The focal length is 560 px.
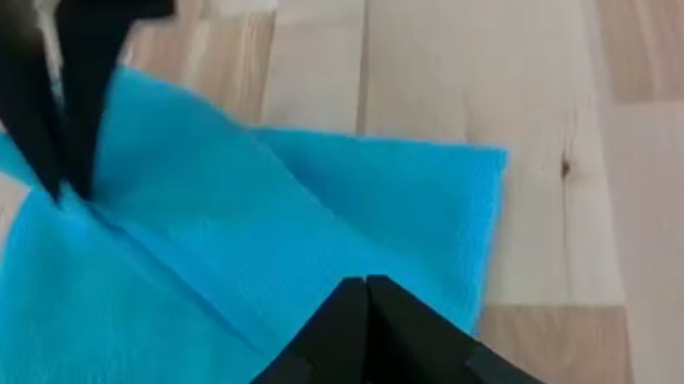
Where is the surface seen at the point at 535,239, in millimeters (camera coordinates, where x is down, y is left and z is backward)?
(16, -66, -193)

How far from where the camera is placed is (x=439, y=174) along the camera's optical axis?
0.207 metres

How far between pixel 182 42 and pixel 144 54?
2.2 centimetres

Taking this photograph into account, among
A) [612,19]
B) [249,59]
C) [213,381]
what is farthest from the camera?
[249,59]

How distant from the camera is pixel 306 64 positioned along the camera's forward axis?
0.253m

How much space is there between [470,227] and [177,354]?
115mm

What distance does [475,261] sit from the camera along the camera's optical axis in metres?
0.189

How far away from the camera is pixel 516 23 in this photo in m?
0.235

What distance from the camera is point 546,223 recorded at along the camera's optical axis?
194mm

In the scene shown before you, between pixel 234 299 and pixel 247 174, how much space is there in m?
0.048

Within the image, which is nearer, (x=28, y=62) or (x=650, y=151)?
(x=28, y=62)

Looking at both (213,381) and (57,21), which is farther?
(213,381)

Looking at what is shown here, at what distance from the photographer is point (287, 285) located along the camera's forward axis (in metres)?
0.188

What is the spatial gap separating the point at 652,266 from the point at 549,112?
0.217 ft

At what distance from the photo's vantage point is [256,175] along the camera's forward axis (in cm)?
20.8

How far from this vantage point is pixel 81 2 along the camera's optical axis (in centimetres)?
13.4

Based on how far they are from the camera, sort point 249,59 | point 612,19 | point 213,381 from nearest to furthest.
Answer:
point 213,381 → point 612,19 → point 249,59

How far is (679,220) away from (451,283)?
0.248ft

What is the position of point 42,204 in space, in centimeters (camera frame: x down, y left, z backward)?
(0.6, 13.6, -24.3)

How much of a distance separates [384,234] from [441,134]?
0.048 m

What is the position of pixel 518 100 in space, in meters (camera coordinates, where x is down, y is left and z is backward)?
(-0.035, -0.068, -0.218)

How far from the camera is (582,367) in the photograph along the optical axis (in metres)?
0.171

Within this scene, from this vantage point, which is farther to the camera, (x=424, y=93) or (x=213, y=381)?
(x=424, y=93)
